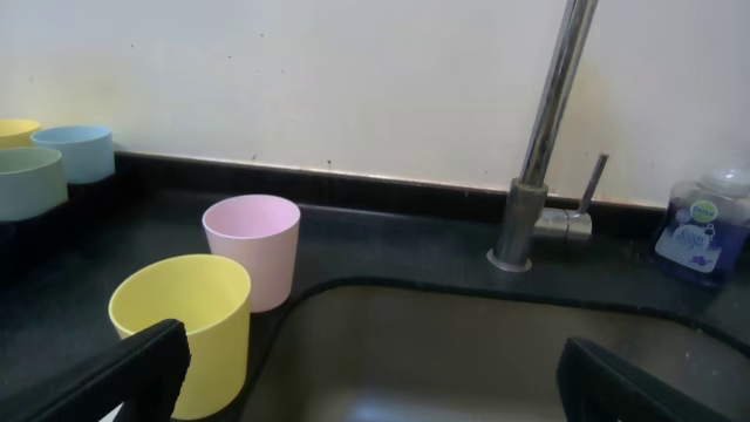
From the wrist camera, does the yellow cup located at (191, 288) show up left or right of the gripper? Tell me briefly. Left, judging by the image.
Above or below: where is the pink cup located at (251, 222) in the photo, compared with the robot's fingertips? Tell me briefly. The pink cup located at (251, 222) appears above the robot's fingertips in the photo.
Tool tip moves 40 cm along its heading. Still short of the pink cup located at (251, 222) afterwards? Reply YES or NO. NO
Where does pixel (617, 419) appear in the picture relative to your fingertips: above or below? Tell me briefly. Pixel (617, 419) appears below the fingertips in the picture.
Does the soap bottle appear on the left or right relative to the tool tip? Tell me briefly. right
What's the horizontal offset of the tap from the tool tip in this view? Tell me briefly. 15.0 cm to the right, approximately.
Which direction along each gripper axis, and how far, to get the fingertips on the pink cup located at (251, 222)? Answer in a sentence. The TCP reaches the pink cup located at (251, 222) after a tool-frame translation of 11.3 cm to the left, 9.3 cm down and 22.2 cm forward.
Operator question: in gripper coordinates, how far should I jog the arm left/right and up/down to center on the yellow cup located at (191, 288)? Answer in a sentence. The gripper should go 12.6 cm to the left and 9.4 cm down.
